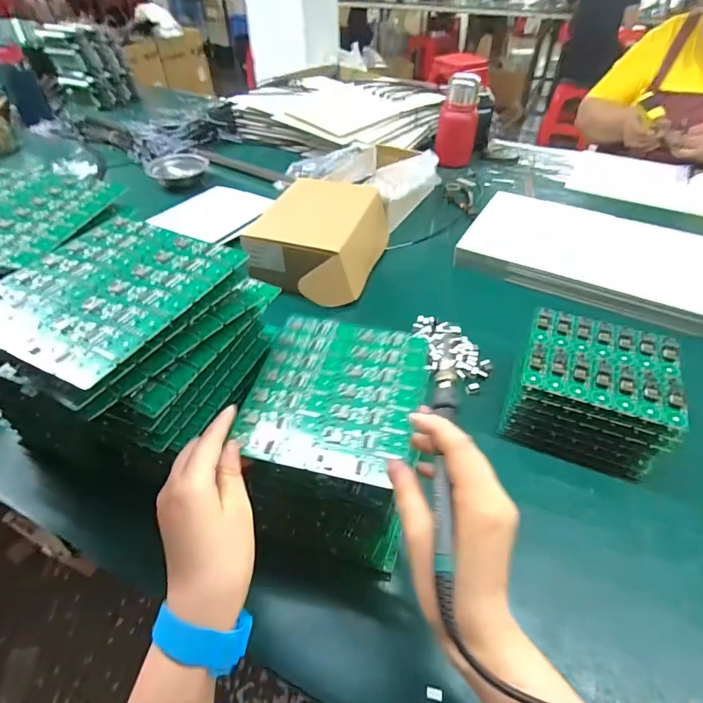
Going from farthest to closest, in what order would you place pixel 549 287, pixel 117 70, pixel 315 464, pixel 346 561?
pixel 117 70, pixel 549 287, pixel 346 561, pixel 315 464

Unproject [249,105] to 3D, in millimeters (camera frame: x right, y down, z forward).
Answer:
(-259, -624, 1083)

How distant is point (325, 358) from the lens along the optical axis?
1.251 feet

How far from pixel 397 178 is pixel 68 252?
59.1 cm

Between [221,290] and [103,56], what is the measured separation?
1.408m

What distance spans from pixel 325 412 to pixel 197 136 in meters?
1.015

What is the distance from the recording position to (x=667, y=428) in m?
0.406

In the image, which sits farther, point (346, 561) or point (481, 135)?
point (481, 135)

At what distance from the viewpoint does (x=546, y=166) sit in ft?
3.312

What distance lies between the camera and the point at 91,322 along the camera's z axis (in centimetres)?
27.6

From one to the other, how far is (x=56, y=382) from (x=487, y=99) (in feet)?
3.453

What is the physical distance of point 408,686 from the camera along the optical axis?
1.070 feet

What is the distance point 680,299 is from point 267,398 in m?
0.611

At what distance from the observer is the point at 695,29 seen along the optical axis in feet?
3.306

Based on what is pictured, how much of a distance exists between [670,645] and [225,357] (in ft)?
1.407

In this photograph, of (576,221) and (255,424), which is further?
(576,221)

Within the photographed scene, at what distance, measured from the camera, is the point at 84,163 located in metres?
1.037

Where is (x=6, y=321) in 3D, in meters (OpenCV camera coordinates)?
(-0.230, -0.020, 0.285)

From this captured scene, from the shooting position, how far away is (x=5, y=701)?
0.834 m

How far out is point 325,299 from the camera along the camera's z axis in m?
0.624

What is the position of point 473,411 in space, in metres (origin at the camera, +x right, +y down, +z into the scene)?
(0.145, 0.072, 0.510)

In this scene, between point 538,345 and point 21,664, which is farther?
point 21,664

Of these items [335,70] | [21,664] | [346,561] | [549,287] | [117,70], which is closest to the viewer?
[346,561]
